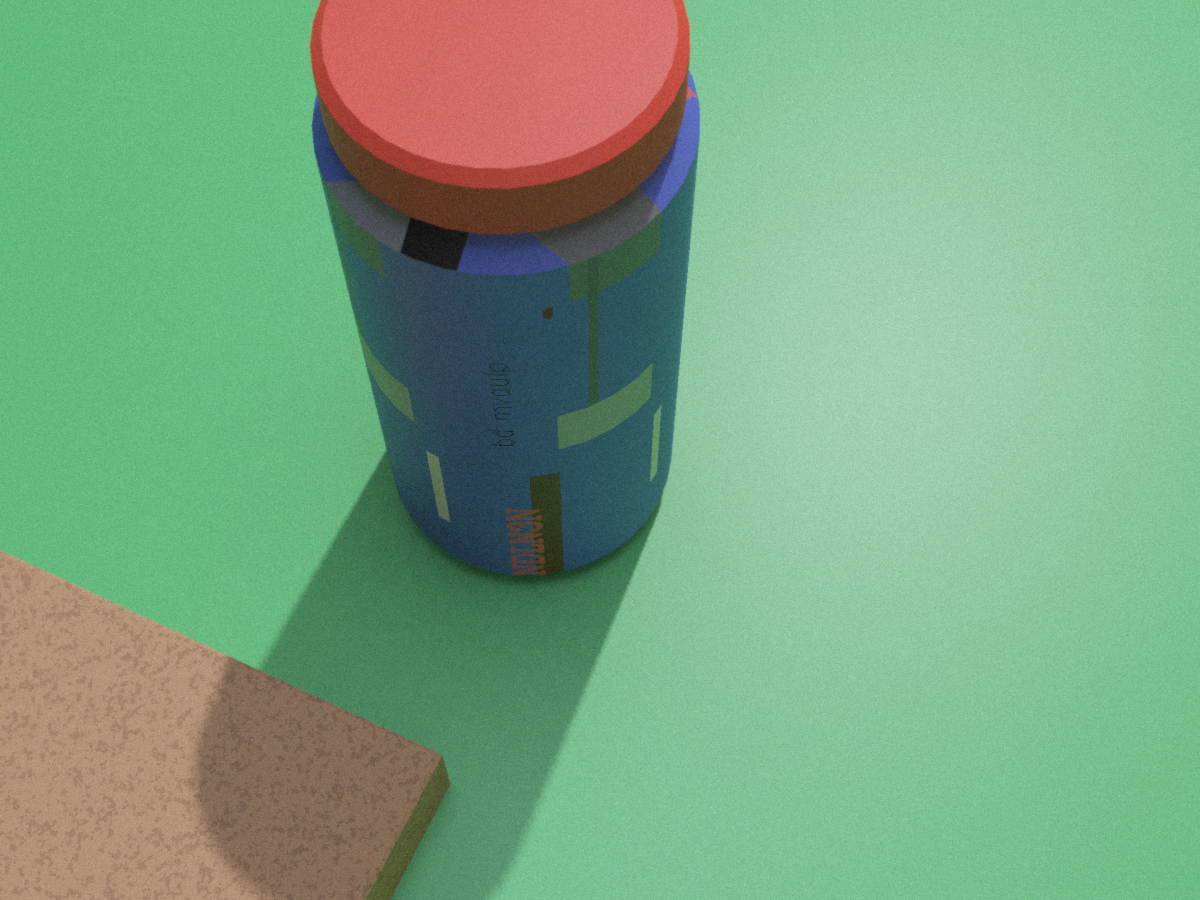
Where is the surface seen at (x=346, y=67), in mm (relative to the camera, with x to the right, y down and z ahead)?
(-37, -56, 236)

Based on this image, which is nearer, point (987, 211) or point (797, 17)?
point (987, 211)

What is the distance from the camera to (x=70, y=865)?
0.973 ft

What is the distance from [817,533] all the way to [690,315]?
0.063 m

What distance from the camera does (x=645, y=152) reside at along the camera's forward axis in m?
0.237

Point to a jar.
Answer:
(514, 257)

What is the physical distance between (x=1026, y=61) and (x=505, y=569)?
0.650 ft

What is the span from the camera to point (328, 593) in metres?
0.345

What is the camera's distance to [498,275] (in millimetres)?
243

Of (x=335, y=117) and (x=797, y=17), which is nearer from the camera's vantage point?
(x=335, y=117)

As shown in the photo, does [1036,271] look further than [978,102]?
No

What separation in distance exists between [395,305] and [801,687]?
5.09 inches

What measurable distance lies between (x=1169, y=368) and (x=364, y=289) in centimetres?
20.2

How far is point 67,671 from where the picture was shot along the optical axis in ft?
1.032

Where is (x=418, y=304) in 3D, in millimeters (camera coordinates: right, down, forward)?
(-29, -23, 255)

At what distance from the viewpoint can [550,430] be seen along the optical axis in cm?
28.7

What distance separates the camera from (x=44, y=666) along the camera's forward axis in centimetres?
31.5

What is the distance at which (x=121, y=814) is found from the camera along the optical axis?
0.301 metres
